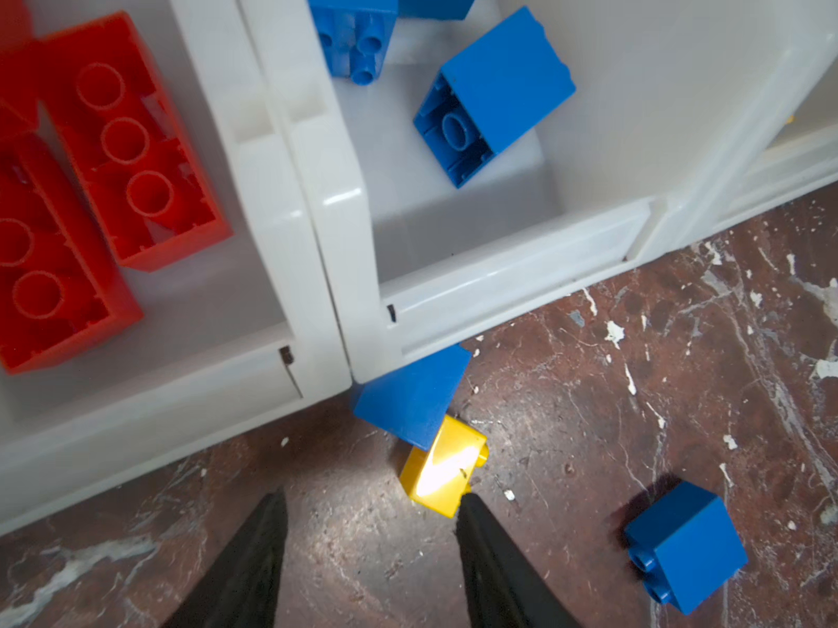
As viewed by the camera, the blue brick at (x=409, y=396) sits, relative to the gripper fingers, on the right.
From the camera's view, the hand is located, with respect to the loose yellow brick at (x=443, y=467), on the left.
